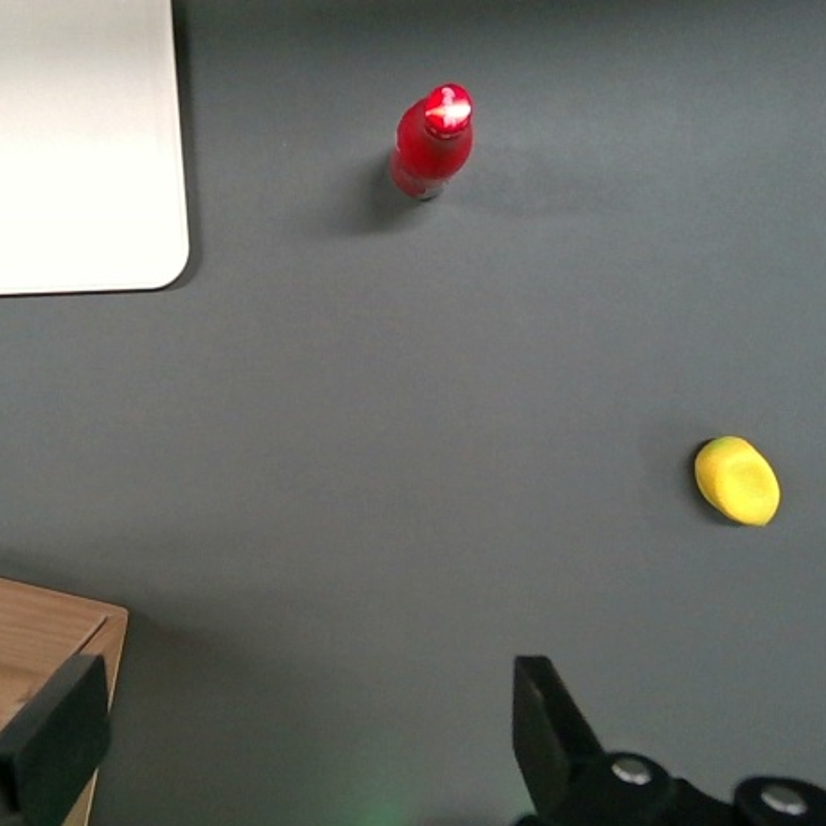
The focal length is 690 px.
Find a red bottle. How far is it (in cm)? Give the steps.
Pixel: (435, 130)
Edge pixels: (404, 114), (462, 165)
Span in the image = √((462 − 404)² + (165 − 114)²) = 77 px
Actual span ≈ 4.9 cm
Depth = focal length × actual span ÷ span in the image = 690 × 4.9 ÷ 77 = 43.9 cm
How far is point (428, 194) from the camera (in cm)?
55.0
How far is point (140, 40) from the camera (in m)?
0.55
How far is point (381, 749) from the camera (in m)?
0.68
